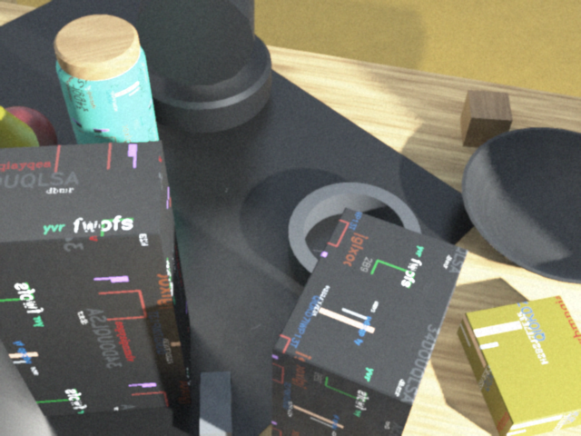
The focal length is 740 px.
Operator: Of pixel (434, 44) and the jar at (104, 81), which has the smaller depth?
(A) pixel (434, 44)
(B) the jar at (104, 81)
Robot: (B)
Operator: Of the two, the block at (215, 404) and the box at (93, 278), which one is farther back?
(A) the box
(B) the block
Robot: (B)
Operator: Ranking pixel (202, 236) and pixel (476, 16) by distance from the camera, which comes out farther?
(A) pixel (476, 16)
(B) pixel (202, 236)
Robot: (A)
